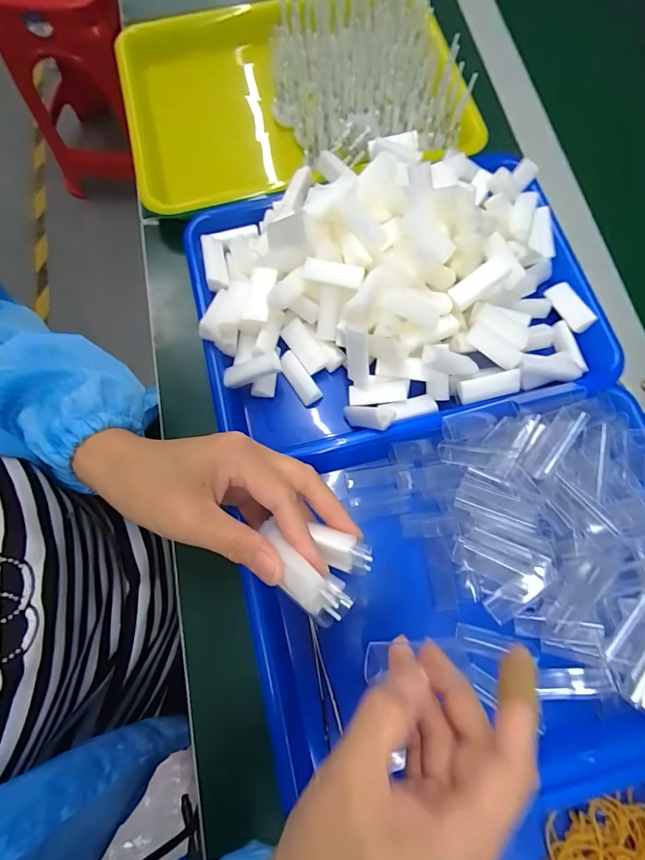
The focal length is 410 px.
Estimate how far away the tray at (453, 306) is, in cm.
34.4
